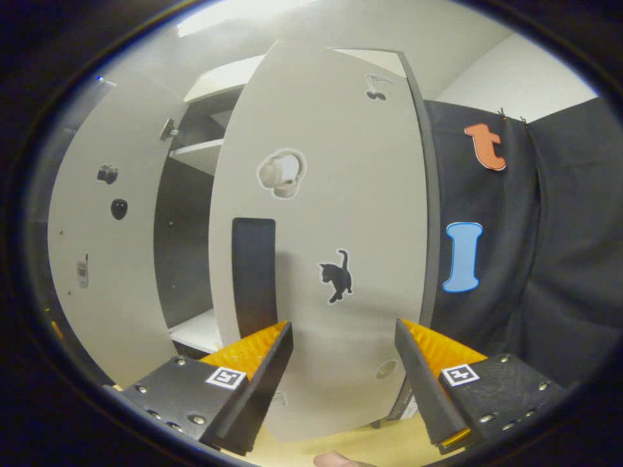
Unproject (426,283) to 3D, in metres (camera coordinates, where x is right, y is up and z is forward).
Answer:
(0.154, -0.077, 0.244)

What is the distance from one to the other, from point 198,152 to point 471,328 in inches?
46.68

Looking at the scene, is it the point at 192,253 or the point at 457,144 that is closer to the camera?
the point at 192,253

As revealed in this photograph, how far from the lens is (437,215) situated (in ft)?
0.824

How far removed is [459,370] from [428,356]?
0.087 ft

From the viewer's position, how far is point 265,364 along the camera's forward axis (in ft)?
0.281

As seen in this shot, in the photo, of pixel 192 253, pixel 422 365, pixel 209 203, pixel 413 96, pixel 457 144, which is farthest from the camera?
pixel 457 144

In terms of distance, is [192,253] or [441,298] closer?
[192,253]

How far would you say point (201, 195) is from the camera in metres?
0.506

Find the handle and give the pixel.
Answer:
(254, 272)

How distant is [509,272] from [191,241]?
1155 mm

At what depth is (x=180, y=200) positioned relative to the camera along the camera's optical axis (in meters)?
0.426

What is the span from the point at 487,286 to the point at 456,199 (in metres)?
0.441

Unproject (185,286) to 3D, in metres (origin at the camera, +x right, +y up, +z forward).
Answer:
(-0.325, -0.145, 0.442)

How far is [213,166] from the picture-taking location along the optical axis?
0.473m

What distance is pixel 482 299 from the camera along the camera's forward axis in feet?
2.009

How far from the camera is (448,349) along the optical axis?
8.0cm

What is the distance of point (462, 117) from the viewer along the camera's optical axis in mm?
631
